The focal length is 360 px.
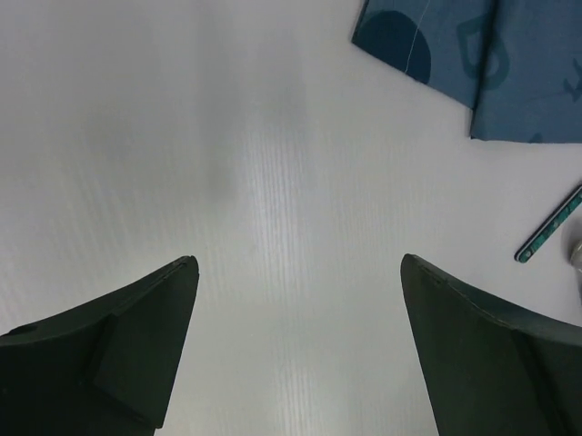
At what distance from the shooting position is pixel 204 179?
21.9 cm

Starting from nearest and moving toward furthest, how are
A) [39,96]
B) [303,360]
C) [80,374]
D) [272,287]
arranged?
[80,374] < [39,96] < [272,287] < [303,360]

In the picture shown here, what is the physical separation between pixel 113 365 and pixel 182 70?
0.17 meters

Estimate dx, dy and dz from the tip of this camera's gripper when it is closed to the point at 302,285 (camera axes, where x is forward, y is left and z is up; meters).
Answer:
(0.117, -0.004, -0.031)

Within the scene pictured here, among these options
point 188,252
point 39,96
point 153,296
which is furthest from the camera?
point 188,252

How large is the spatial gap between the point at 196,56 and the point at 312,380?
9.97 inches

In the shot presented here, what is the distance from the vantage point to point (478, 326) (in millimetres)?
84

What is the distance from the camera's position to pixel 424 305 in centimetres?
12.2

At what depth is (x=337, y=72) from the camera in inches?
9.42

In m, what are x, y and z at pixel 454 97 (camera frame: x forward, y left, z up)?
(0.283, -0.127, 0.097)

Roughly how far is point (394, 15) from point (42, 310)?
0.963 ft

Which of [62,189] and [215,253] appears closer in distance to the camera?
[62,189]

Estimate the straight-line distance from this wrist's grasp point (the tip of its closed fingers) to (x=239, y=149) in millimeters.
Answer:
103

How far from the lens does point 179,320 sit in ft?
0.42

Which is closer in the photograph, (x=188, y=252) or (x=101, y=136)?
(x=101, y=136)

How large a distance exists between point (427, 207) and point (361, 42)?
0.14 meters

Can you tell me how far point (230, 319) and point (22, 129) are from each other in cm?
16.5

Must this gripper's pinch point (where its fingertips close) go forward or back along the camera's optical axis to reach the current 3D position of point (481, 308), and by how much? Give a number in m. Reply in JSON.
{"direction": "back", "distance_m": 0.061}

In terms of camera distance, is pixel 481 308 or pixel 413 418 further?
pixel 413 418

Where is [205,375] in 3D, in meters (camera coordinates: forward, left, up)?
(0.251, 0.064, -0.112)

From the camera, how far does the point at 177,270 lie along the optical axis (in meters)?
0.13

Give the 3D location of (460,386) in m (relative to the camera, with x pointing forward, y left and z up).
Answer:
(0.094, -0.044, -0.045)

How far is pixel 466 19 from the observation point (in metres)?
0.27

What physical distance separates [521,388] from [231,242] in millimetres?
190

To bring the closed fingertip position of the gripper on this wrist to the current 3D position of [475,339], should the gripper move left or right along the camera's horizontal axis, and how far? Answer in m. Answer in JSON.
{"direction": "right", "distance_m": 0.043}

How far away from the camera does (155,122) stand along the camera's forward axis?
0.20 meters

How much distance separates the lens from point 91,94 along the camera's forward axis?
0.616 ft
